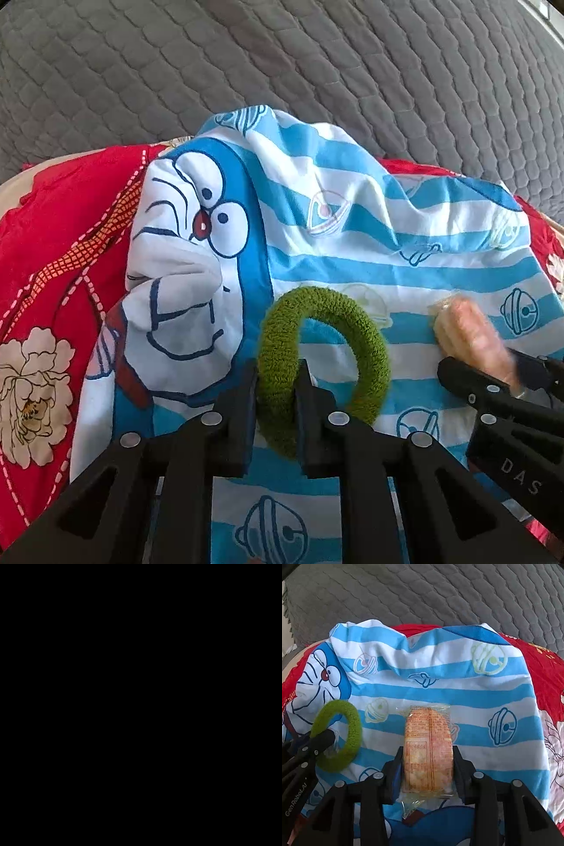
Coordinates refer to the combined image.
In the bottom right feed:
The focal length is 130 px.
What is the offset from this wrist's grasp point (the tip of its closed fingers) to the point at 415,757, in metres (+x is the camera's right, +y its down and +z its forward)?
(-0.013, -0.009, -0.033)

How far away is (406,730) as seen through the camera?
10.6cm

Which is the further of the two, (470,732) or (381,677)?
(381,677)

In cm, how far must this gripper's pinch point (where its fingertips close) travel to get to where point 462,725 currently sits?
4.3

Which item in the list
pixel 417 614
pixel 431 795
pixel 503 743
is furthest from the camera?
pixel 417 614

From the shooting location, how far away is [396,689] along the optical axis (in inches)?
6.75

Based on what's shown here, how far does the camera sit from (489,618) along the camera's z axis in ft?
0.943

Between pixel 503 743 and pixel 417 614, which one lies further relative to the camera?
pixel 417 614

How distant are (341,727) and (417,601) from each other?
36.0cm

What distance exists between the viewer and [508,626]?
11.22 inches

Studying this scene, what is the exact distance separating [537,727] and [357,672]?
21.0 centimetres

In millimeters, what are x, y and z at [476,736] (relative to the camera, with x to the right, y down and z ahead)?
(54, 32, 125)

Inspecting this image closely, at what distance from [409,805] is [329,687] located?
19.3 centimetres

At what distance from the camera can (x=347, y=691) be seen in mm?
183

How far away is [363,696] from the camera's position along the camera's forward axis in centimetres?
17.6

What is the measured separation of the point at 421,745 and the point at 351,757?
0.081 meters

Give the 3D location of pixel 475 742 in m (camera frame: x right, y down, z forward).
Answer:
(0.053, 0.037, 0.122)

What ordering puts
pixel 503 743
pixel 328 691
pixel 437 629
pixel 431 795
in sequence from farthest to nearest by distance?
pixel 328 691 → pixel 437 629 → pixel 503 743 → pixel 431 795

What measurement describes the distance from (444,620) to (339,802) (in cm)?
41.6

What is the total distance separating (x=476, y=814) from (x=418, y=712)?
0.091m

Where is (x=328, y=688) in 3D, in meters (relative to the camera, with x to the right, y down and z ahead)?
(-0.146, -0.029, 0.167)

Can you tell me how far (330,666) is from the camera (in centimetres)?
15.6

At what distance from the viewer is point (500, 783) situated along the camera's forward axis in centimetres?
6.1

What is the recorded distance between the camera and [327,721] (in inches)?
5.25

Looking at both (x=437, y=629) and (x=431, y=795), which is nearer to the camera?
(x=431, y=795)

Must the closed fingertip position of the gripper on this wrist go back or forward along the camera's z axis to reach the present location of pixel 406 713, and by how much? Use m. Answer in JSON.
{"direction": "forward", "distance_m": 0.025}

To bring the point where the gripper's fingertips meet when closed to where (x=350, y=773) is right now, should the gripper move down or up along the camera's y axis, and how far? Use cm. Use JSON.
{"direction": "down", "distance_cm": 2.4}
